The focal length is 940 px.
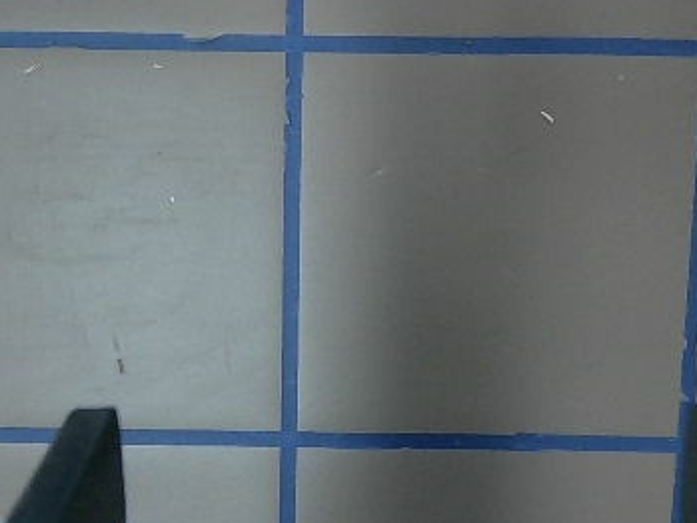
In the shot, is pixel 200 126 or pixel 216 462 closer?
pixel 200 126

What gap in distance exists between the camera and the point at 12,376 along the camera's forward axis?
56.1 centimetres

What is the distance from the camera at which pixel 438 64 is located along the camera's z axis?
52.7cm

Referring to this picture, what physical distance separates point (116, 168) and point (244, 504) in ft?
0.710

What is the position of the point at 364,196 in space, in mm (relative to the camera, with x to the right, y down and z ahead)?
(9, -38, 542)

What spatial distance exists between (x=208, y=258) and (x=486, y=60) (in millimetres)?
197

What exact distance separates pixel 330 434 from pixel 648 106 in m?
0.267

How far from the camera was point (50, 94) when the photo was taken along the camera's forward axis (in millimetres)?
529

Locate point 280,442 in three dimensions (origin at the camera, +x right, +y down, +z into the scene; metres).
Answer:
(-0.041, 0.108, 0.570)

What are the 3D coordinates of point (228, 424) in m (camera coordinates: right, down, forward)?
(-0.072, 0.097, 0.567)

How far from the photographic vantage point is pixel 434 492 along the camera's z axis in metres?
0.576

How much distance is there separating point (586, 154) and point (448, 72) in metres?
0.093

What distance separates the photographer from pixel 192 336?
1.827ft

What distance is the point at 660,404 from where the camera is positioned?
0.566 metres

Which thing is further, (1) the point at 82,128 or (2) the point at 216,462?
(2) the point at 216,462

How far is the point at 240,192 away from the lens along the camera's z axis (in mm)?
541

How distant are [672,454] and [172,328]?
12.12 inches

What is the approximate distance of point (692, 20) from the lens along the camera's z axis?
1.717 ft

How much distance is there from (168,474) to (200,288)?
11.6cm

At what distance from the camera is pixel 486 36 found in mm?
525
